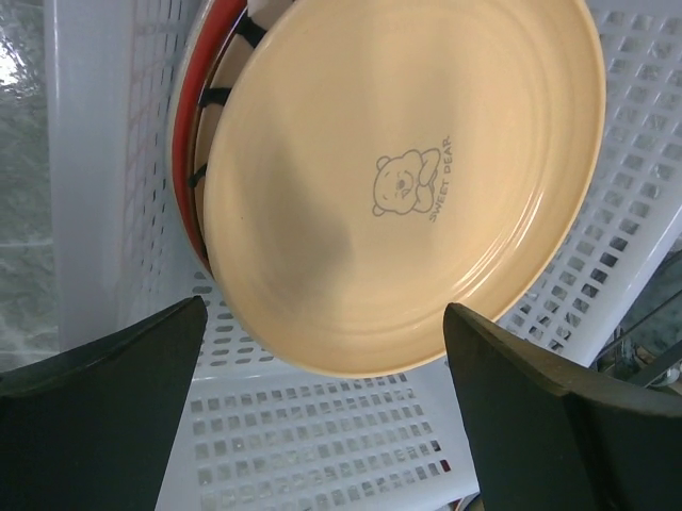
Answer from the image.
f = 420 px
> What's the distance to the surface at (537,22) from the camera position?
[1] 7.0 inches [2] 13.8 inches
[1] 7.0 inches
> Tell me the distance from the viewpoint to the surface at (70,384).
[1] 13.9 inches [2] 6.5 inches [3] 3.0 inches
[3] 3.0 inches
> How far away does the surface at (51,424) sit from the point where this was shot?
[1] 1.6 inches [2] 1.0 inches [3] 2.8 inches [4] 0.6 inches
[3] 2.8 inches
